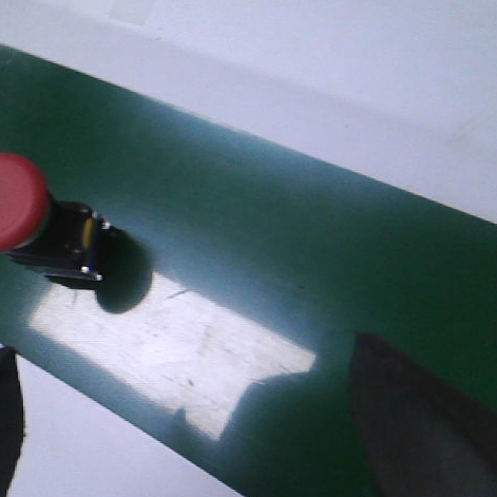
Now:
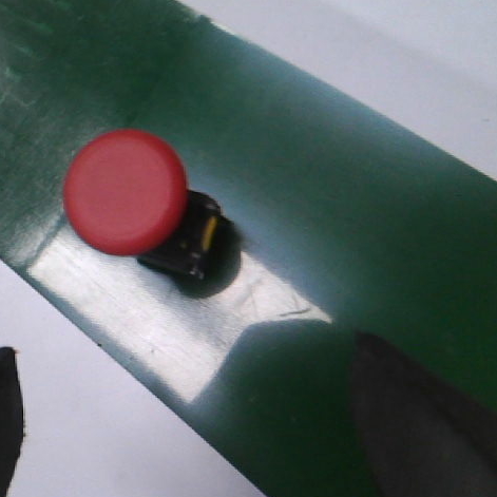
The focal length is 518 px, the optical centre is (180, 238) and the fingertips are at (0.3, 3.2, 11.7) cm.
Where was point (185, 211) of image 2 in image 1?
[49, 208]
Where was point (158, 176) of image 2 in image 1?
[22, 183]
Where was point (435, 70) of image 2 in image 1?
[298, 93]
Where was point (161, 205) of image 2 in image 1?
[26, 204]
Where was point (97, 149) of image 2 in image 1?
out of view
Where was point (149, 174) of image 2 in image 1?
[14, 183]
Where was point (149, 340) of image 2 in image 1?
[62, 341]
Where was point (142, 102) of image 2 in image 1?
[34, 147]
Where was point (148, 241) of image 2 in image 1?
[18, 234]
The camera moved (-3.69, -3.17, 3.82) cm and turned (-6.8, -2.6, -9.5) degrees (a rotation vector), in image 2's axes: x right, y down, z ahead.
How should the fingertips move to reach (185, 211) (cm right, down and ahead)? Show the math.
Same point in image 1: (49, 208)
Lens distortion: small
Corrected for the turn = (49, 208) rotated by (6.8, 2.6, 9.5) degrees = (84, 127)
Disparity in x = 84 - 185 = -101 px
Pixels from centre = 84 - 180 = -96 px
Depth = (focal length * move right - pixels from centre * move ahead) / disparity = (518 * (-3.69) - (-96) * 3.82) / (-101) = (-1911.42 - (-366.72)) / (-101) = -1544.7 / (-101) = 15.3 cm
Right of the camera = (x - centre x) * depth / focal length = (185 - 180) * 15.3 / 518 = 0.1 cm
Down from the camera = (y - centre y) * depth / focal length = (211 - 238) * 15.3 / 518 = -0.8 cm
Offset = (right, down, depth) - fingertips = (0.1, -0.8, 15.3) - (0.3, 3.2, 11.7) = (-0.2, -4.0, 3.6) cm
Is that point where the fingertips would close? no
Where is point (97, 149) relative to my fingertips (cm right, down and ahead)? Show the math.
Same point in image 1: out of view, so can't triangulate
Depth by eye ~ 11.9 cm
Right of the camera = (x - centre x) * depth / focal length = (97 - 180) * 11.9 / 518 = -1.9 cm
Down from the camera = (y - centre y) * depth / focal length = (149 - 238) * 11.9 / 518 = -2.0 cm
Offset = (right, down, depth) - fingertips = (-1.9, -2.0, 11.9) - (0.3, 3.2, 11.7) = (-2.2, -5.2, 0.2) cm
Is that point where the fingertips would close? no
